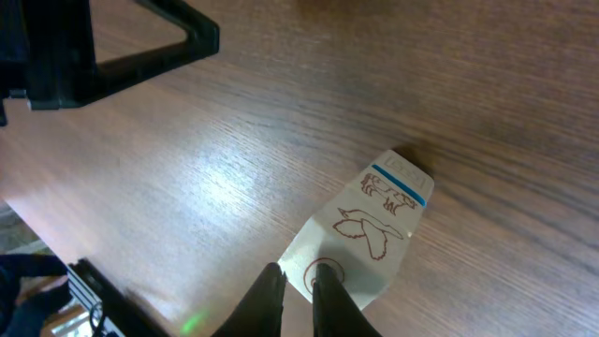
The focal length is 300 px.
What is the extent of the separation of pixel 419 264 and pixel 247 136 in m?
0.14

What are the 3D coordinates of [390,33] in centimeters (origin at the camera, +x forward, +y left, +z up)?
(15.4, -4.8, 6.8)

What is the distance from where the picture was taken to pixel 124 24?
267 mm

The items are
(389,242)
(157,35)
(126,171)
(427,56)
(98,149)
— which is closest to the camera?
(389,242)

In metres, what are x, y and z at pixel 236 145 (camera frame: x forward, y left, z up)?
(0.229, 0.045, 0.016)

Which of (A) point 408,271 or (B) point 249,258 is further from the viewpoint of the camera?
(B) point 249,258

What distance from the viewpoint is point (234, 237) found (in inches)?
10.05

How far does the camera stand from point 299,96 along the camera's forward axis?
0.625 feet

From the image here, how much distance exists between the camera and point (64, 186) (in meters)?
0.42

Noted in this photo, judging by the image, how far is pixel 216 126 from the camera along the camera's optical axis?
23.5 centimetres

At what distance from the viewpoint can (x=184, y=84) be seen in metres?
0.24

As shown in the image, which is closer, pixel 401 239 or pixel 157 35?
pixel 401 239

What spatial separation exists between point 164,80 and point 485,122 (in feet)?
0.78

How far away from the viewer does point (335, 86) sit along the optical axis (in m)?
0.18

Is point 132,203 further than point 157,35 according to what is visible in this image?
Yes

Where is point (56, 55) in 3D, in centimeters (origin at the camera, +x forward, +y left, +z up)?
(11.0, 8.8, 4.1)

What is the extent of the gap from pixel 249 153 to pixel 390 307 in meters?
0.14

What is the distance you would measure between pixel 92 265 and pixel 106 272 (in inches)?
1.56

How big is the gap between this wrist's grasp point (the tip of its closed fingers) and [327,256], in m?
0.02

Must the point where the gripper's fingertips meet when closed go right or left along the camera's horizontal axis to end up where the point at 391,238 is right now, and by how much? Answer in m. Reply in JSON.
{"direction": "right", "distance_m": 0.036}

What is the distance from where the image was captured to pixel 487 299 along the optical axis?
159mm

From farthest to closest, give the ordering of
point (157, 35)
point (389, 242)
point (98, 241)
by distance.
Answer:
point (98, 241)
point (157, 35)
point (389, 242)

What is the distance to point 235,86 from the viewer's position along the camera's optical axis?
0.22 metres

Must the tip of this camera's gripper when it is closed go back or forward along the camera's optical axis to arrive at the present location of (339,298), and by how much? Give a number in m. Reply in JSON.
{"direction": "back", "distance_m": 0.025}

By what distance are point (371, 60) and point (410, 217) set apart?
86mm

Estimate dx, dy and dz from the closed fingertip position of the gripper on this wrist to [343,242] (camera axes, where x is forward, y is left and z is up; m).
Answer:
(0.011, -0.017, 0.009)

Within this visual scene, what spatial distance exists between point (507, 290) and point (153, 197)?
0.30m
